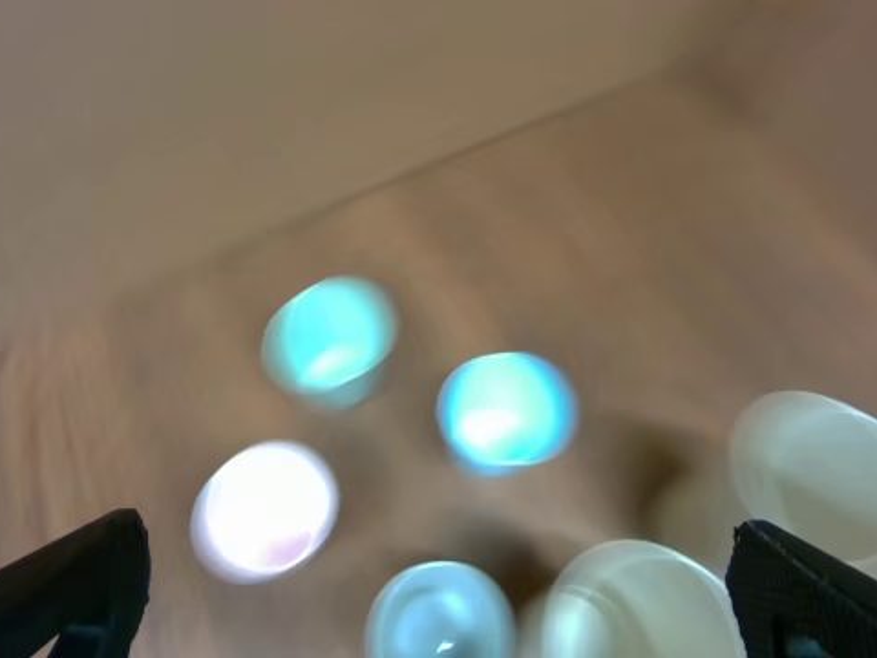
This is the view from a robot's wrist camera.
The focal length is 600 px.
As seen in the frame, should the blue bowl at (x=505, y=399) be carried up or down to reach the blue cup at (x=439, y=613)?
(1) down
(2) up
(1)
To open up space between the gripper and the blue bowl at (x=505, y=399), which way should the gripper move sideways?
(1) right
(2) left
(2)
